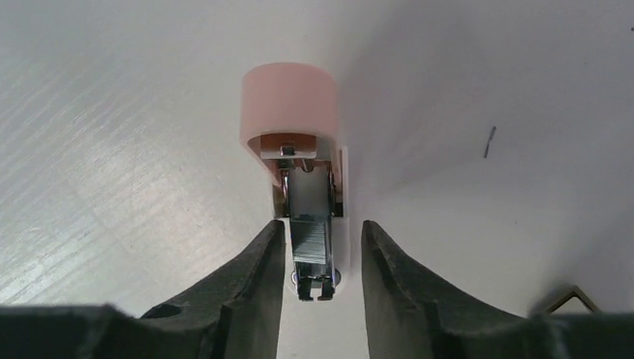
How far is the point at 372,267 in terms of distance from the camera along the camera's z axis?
112mm

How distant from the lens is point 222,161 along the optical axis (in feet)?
0.534

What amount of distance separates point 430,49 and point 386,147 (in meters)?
0.038

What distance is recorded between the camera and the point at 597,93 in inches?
5.73

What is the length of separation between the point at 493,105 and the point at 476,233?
0.051 meters

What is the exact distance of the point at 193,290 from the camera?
0.086 metres

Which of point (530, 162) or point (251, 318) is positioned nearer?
point (251, 318)

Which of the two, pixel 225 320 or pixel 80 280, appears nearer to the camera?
pixel 225 320

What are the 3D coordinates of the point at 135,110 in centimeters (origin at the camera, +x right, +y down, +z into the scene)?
(-6.9, -2.6, 15.9)

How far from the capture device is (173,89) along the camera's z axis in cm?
15.5

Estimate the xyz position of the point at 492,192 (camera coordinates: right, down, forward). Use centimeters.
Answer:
(6.8, 0.5, 16.0)

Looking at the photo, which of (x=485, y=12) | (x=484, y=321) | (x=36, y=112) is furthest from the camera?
(x=36, y=112)

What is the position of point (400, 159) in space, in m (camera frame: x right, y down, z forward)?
(0.032, -0.008, 0.158)

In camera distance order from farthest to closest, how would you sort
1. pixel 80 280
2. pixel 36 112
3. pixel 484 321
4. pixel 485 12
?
pixel 80 280 > pixel 36 112 > pixel 485 12 > pixel 484 321

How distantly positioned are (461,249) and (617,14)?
100 millimetres

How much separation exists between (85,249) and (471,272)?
6.45 inches

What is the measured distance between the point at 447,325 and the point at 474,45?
112mm

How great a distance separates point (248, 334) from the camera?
76 mm

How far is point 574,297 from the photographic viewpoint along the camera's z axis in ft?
0.557

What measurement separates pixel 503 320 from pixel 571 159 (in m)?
0.115

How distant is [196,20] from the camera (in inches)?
5.78

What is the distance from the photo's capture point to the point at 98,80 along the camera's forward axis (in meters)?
0.156

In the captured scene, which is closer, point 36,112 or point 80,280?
point 36,112
